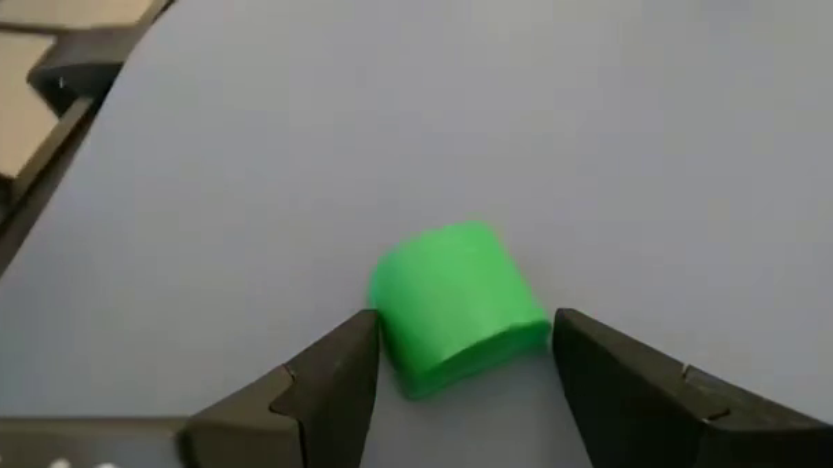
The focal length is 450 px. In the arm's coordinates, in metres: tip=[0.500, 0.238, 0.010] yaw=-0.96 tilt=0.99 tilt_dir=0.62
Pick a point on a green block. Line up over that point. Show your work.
Green block: pixel (456, 303)
Where the gripper would land: (466, 325)
Offset right in the image ≈ -0.003 m
Offset up in the image ≈ -0.004 m
Image right, in the arm's axes = (cos(yaw), sin(yaw)) = (cos(-0.96), sin(-0.96)) = (0.574, -0.819)
Image up, in the arm's axes = (-sin(yaw), cos(yaw)) = (0.819, 0.574)
Move = offset right × image right + offset up × image up = -0.003 × (0.574, -0.819) + (-0.004) × (0.819, 0.574) = (-0.005, 0.000) m
Goal = tip + move = (0.500, 0.238) + (-0.005, 0.000) = (0.495, 0.238) m
Distance to move = √((-0.005)² + 0.000²) = 0.005 m
Lined up already (within 0.02 m)? 0.005 < 0.02, so yes
